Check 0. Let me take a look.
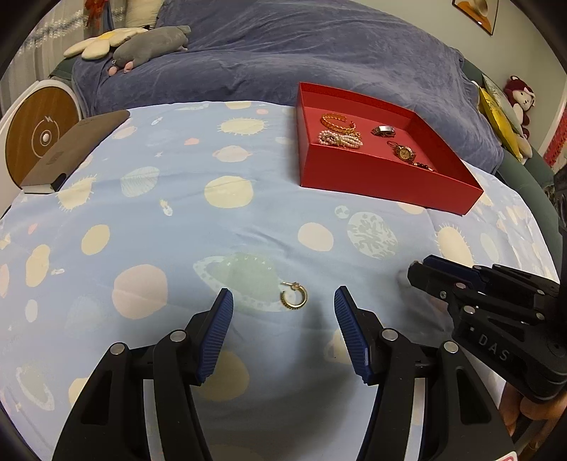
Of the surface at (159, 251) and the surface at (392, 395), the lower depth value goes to the surface at (392, 395).
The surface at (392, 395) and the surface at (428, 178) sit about 214 millimetres from each other.
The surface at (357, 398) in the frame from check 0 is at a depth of 106 millimetres.
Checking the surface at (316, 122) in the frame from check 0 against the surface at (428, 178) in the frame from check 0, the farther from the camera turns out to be the surface at (316, 122) in the frame from check 0.
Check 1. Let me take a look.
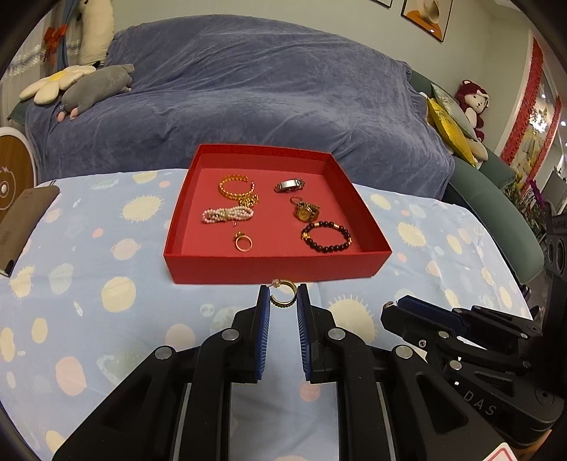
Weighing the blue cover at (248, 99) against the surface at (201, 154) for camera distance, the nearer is the surface at (201, 154).
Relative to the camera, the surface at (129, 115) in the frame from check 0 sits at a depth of 276 millimetres.
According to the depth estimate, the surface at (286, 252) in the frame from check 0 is 163 millimetres from the camera.
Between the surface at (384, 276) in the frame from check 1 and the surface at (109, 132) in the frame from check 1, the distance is 950 millimetres.
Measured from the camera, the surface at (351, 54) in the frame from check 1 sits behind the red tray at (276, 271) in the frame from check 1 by 738 millimetres.
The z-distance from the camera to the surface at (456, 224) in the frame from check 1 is 426 millimetres.
